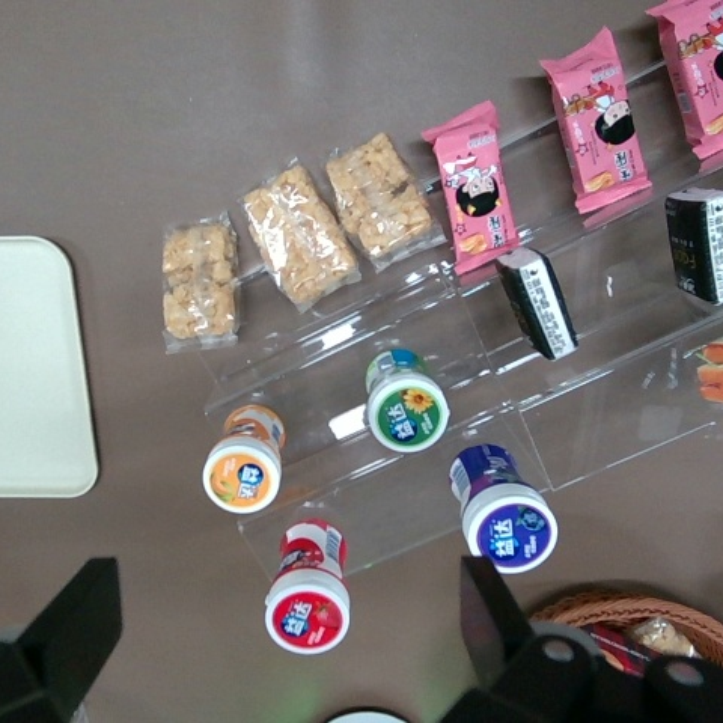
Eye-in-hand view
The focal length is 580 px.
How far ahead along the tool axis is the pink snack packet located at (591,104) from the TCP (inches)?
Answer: Roughly 12.1 inches.
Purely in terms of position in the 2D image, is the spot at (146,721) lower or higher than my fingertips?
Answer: The spot at (146,721) is lower in the 2D image.
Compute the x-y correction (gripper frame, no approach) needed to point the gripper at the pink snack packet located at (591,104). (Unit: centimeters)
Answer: Move the gripper 20.3 centimeters to the right and 21.0 centimeters up.
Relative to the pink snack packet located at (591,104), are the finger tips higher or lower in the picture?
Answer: The finger tips are lower in the picture.
